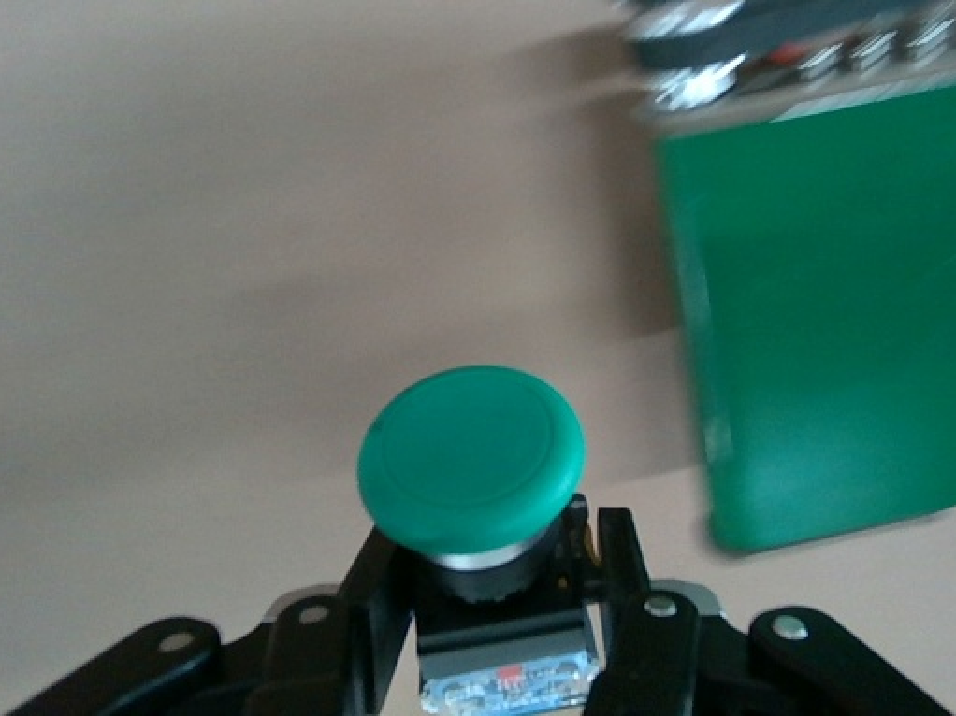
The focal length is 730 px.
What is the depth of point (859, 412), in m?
0.223
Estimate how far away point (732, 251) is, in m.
0.195
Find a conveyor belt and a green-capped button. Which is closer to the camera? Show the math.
Conveyor belt: at (904, 324), depth: about 21.0 cm
Green-capped button: at (470, 460), depth: about 12.2 cm
Depths: 12.2 < 21.0
Closer: green-capped button
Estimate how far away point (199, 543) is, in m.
0.307
